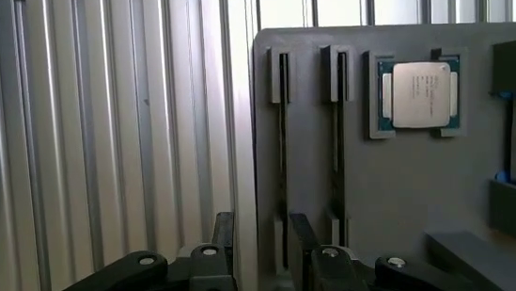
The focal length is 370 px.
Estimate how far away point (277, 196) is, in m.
0.257
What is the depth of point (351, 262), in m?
0.104
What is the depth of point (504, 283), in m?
0.187
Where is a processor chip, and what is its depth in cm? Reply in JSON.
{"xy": [421, 83], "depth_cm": 23.7}
